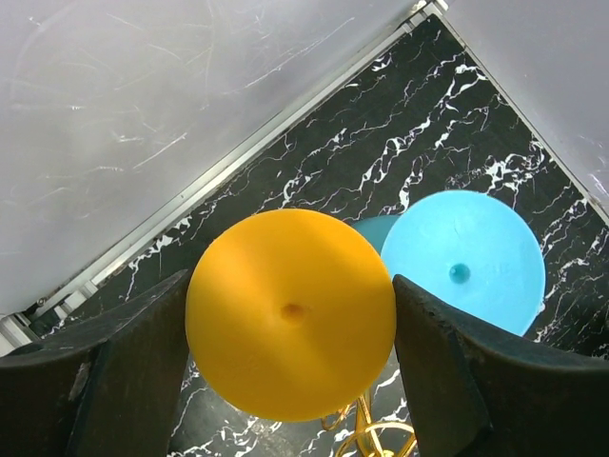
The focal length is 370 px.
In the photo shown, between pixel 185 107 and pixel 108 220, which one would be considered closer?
pixel 185 107

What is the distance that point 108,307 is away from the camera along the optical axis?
1.506 feet

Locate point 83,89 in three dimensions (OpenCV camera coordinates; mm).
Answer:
(-115, -76, 199)

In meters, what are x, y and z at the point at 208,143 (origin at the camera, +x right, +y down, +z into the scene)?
(-0.101, -0.100, 0.424)

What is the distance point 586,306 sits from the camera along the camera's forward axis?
562mm

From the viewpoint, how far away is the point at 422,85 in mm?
547

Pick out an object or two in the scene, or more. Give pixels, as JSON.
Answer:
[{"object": "yellow glass", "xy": [285, 267]}]

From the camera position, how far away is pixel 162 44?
0.214m

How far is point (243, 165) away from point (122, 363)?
43.2 cm

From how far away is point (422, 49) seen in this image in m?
0.552

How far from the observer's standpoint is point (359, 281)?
0.435ft

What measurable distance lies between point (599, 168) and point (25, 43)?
2.292 feet

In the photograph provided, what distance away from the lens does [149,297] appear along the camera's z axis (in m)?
0.109

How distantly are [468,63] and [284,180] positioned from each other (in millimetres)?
339

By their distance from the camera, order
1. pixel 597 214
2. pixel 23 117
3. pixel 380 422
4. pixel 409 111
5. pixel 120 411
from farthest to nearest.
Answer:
1. pixel 597 214
2. pixel 409 111
3. pixel 380 422
4. pixel 23 117
5. pixel 120 411

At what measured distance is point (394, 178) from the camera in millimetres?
529

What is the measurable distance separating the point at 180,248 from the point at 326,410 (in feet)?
1.267

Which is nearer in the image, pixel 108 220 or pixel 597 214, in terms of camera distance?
pixel 108 220
